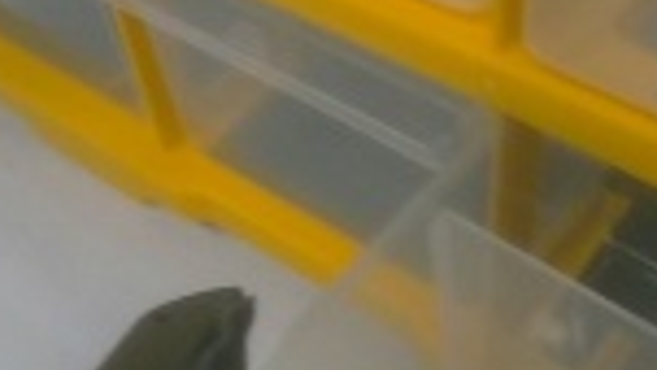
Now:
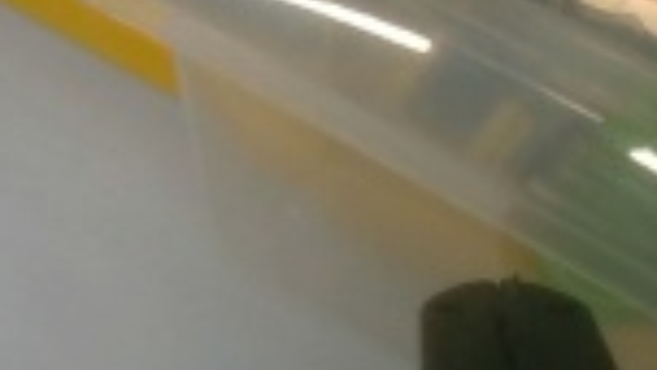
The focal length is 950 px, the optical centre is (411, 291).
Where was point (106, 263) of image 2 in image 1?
out of view
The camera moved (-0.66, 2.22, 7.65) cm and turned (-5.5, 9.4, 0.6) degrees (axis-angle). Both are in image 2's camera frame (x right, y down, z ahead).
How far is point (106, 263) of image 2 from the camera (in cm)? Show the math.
Same point in image 1: out of view, so can't triangulate
Depth ~ 18.0 cm
